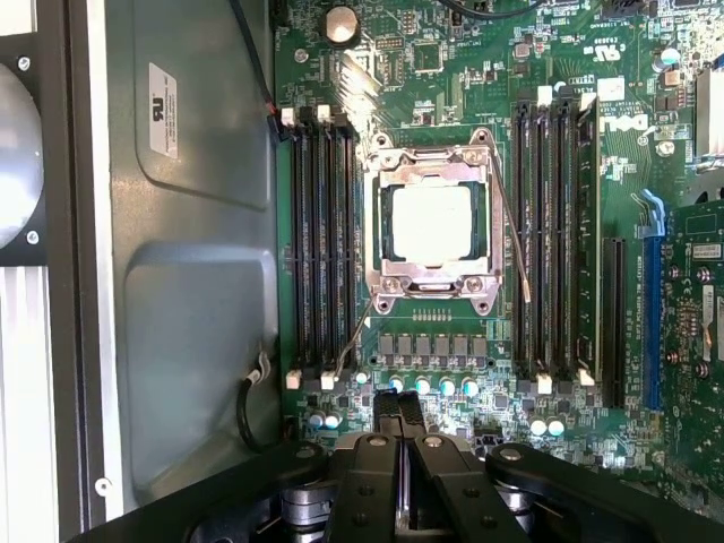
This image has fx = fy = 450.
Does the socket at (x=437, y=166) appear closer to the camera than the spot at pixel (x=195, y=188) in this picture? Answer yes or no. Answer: No
